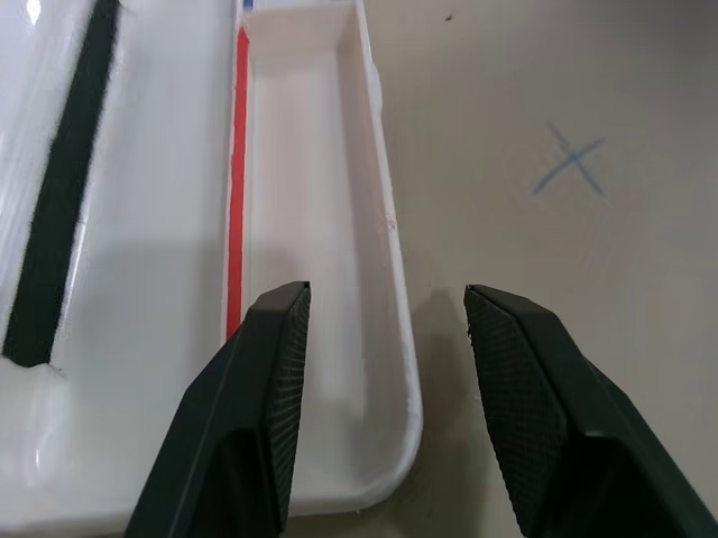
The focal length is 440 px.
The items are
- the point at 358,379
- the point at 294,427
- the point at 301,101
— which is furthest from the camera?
the point at 301,101

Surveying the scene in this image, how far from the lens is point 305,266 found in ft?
0.402

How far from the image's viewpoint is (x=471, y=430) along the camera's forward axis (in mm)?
92

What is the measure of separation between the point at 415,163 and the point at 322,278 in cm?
4.3

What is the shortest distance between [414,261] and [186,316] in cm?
6.0

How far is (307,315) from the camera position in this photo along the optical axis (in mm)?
98

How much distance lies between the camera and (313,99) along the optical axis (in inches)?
5.87

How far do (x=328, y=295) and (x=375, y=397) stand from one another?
3.0 centimetres

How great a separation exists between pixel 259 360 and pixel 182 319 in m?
0.055

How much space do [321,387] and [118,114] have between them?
0.352 feet

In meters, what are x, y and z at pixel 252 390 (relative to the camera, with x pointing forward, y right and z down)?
(0.065, -0.015, 0.018)

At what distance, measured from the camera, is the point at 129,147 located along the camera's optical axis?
13.6cm

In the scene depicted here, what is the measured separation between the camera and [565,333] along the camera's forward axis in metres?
0.072

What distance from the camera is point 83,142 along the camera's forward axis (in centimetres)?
12.5

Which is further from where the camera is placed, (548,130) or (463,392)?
(548,130)

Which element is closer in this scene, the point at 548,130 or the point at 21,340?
the point at 21,340

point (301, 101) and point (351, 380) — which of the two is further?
point (301, 101)

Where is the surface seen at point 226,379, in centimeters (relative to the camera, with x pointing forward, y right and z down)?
(6.6, -2.0, 1.6)

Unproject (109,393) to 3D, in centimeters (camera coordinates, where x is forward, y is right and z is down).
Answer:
(10.8, -6.1, 3.0)

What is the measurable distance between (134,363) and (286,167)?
0.235ft

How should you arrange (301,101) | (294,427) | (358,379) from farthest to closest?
(301,101)
(358,379)
(294,427)

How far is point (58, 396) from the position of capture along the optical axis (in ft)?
0.352

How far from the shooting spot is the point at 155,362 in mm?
110
